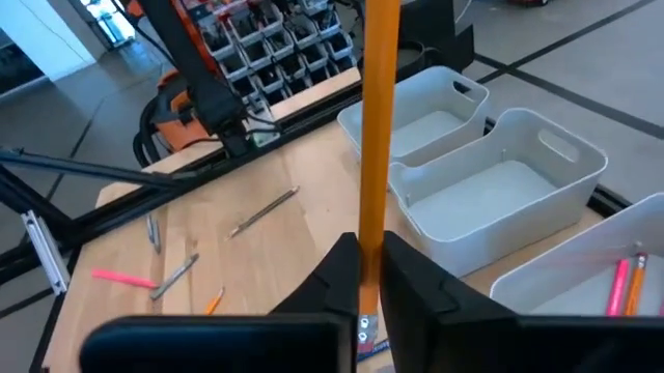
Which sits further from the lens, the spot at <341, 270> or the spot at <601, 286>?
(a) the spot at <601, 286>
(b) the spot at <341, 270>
a
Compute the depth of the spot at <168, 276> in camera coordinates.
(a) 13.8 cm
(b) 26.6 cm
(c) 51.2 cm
c
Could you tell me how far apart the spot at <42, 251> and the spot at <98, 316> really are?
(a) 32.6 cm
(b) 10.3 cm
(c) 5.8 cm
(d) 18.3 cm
d
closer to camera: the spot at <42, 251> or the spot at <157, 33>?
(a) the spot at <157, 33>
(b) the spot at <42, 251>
a
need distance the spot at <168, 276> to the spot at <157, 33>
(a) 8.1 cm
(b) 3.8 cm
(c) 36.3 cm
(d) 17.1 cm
c
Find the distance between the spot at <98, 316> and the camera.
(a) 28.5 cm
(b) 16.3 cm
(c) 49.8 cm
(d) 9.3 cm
c
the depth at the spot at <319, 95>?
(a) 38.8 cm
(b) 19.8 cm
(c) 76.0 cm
c
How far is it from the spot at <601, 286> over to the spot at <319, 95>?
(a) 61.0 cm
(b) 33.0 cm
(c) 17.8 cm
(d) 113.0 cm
a
